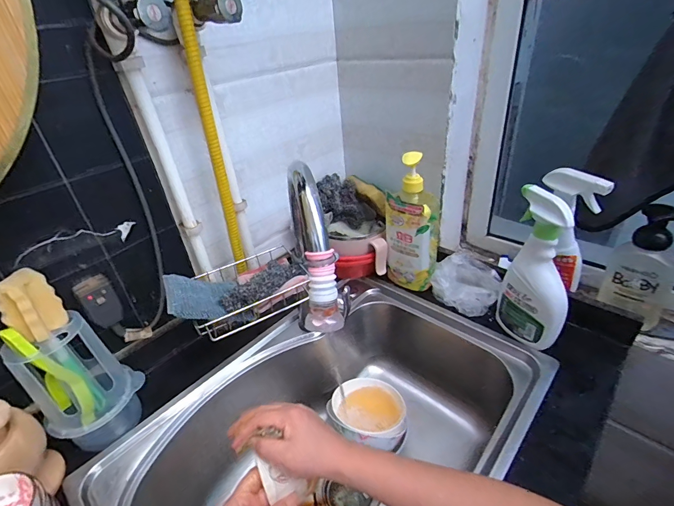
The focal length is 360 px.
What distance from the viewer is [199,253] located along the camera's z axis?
0.597 m

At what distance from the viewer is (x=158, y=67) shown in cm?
49.2

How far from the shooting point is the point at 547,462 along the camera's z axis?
17.62 inches

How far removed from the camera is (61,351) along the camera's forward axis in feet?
1.488

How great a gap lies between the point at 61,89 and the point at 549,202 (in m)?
0.625

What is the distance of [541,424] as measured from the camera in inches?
18.54

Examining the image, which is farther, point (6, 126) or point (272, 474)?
point (272, 474)

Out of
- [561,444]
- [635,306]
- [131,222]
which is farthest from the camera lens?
[635,306]

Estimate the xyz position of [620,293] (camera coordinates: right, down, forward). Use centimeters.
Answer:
(46.7, 6.7, 59.0)

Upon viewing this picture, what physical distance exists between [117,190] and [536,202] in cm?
58.6

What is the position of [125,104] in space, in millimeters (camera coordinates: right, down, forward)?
(-281, -197, 475)

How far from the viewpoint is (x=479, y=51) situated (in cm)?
62.2

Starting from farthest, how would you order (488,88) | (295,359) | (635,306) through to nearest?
(295,359), (488,88), (635,306)

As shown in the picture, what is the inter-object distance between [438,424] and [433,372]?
0.303 ft

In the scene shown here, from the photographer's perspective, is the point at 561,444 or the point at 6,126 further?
the point at 561,444

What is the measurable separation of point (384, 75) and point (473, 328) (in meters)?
0.485

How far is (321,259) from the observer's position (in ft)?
1.188

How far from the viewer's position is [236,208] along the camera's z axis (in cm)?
62.1

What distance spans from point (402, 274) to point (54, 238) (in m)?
0.561

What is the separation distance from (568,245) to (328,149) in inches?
19.59

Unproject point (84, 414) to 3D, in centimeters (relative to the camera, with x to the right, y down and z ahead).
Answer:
(-32.4, 20.7, 45.9)

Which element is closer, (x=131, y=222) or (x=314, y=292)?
(x=314, y=292)

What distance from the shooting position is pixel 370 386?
2.204 feet
